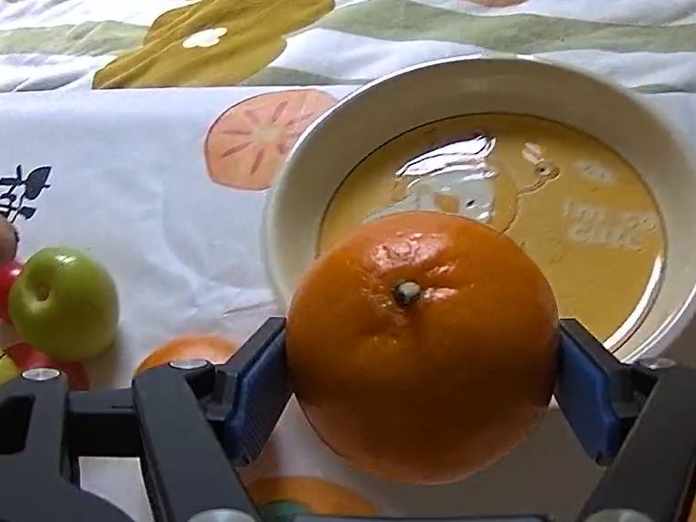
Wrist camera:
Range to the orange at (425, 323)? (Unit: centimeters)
It's about 11.1 cm away.

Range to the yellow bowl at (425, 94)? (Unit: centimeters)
It's about 35.4 cm away.

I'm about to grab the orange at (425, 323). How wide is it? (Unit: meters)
0.049 m

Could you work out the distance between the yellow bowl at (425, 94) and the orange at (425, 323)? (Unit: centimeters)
approx 25.1 cm

